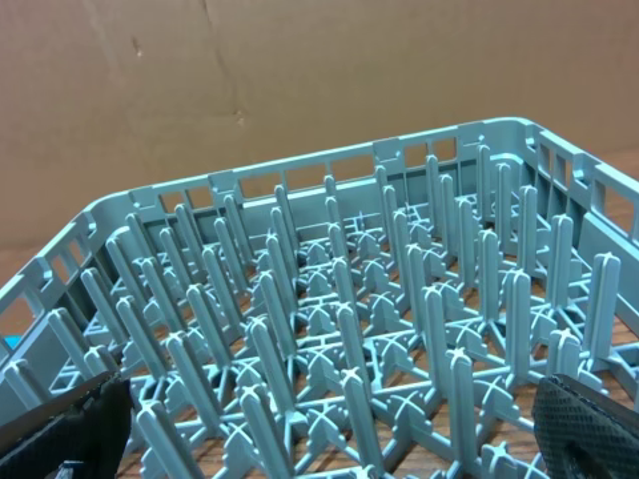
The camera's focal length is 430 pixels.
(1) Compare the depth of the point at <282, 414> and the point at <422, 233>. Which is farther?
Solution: the point at <422, 233>
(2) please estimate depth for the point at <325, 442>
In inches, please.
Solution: about 10.7 inches
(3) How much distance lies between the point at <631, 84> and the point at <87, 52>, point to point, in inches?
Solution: about 27.1 inches
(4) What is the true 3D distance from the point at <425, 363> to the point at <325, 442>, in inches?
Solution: about 3.7 inches
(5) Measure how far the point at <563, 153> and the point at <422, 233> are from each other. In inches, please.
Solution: about 6.0 inches
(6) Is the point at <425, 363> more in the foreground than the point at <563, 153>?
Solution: yep
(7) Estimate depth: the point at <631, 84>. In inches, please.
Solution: about 20.9 inches
